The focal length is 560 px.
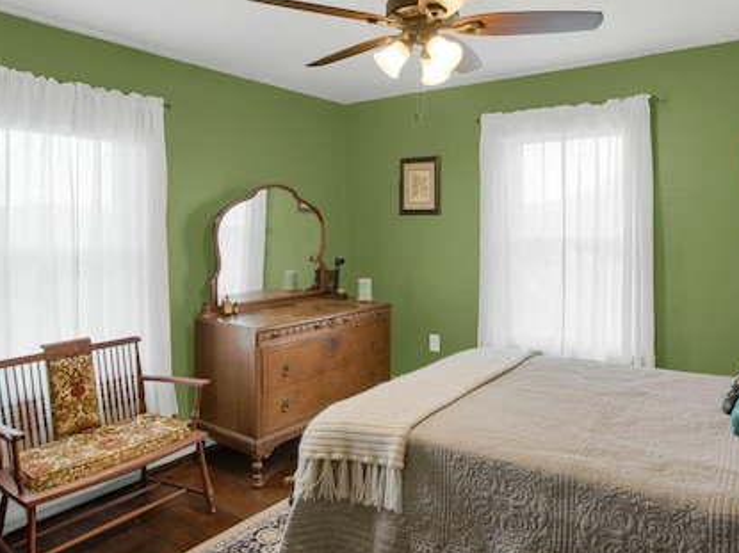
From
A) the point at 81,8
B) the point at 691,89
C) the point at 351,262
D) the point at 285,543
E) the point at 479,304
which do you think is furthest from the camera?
the point at 351,262

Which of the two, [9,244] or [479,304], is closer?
[9,244]

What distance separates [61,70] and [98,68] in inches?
8.2

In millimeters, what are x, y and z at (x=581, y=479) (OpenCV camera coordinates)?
(613, 580, 1643)

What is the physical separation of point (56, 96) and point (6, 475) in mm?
1817

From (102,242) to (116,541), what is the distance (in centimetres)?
150

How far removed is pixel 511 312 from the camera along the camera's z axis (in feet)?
13.1

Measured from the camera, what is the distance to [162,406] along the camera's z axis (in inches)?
132

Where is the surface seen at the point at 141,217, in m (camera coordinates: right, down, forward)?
(-1.31, -0.35, 3.28)

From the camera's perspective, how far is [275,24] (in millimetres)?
2903

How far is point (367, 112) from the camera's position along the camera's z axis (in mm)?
4690

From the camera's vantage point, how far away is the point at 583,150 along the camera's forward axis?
3618mm

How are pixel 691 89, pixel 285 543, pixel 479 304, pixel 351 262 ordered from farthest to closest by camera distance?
pixel 351 262 → pixel 479 304 → pixel 691 89 → pixel 285 543

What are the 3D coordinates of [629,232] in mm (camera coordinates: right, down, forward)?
(1632, -284, 3448)

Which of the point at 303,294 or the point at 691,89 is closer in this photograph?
the point at 691,89

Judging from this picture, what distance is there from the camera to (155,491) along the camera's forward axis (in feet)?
10.6

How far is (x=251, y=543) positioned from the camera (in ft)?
8.80

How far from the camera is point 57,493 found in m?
2.35

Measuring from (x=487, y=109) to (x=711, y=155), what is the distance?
1516 millimetres

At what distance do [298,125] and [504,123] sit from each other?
161cm

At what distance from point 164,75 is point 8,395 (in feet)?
6.55

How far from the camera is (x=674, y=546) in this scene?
1.49 meters

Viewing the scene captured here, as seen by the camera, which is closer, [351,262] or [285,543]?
[285,543]
